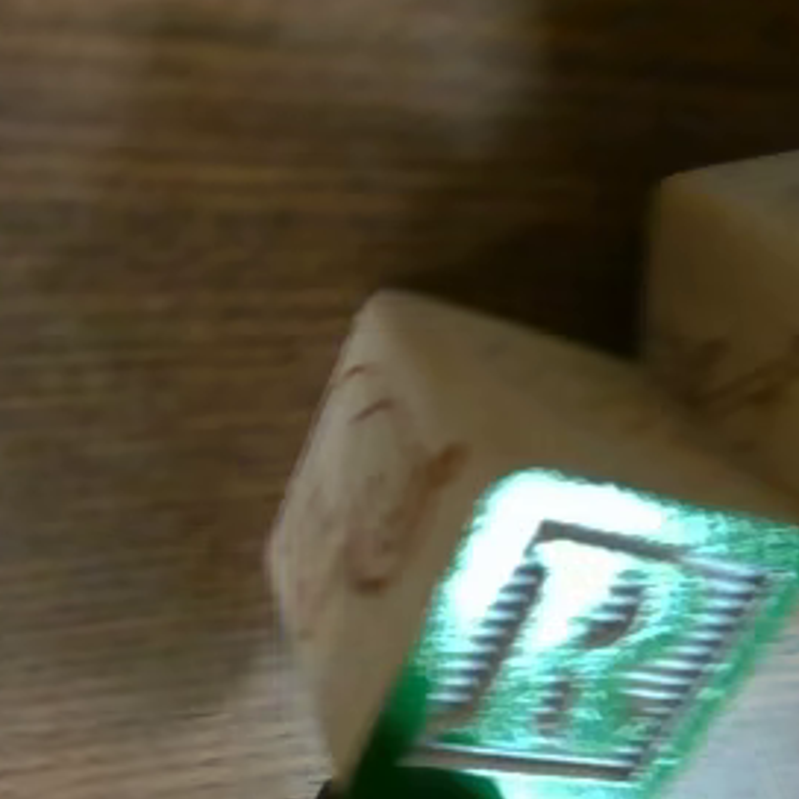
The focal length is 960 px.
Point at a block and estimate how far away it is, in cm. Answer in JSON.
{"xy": [539, 565], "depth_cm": 6.4}
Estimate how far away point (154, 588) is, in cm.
9.3
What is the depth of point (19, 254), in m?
0.074
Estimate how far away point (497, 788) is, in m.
0.076
